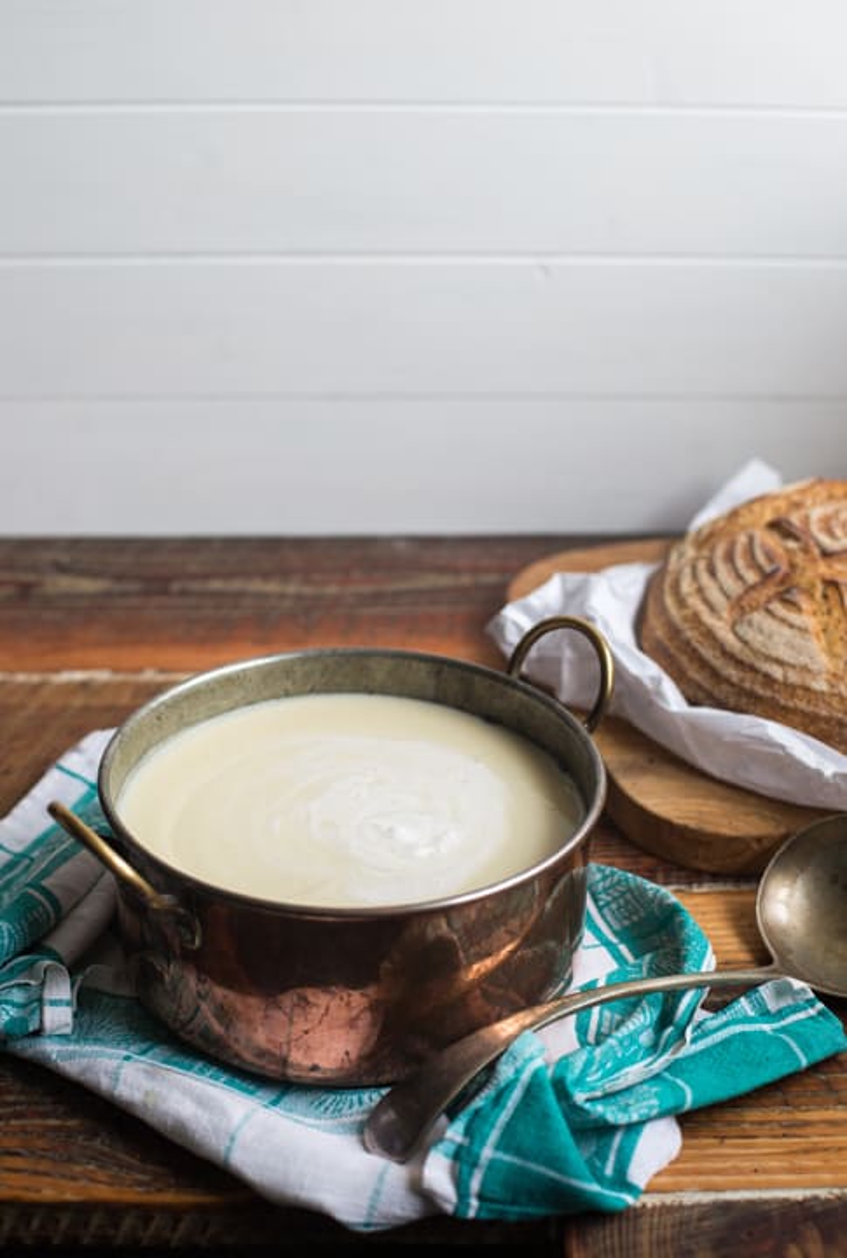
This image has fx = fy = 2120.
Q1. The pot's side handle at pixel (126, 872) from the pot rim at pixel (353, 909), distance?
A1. ~11.4 cm

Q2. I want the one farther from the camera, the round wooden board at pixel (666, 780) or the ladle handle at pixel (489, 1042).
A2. The round wooden board

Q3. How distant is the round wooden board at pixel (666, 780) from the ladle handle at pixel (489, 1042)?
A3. ~30.2 cm

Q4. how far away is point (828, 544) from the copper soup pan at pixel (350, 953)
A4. ~51.5 cm

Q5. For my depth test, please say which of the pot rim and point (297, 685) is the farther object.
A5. Point (297, 685)

